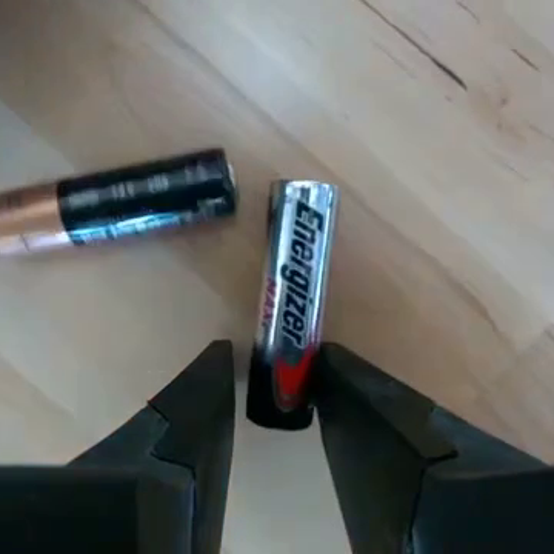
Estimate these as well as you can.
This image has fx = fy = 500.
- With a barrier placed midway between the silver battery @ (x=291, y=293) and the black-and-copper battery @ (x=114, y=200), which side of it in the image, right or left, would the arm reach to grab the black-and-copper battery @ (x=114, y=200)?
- left
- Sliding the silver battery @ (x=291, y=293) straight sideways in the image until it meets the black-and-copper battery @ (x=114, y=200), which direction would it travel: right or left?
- left
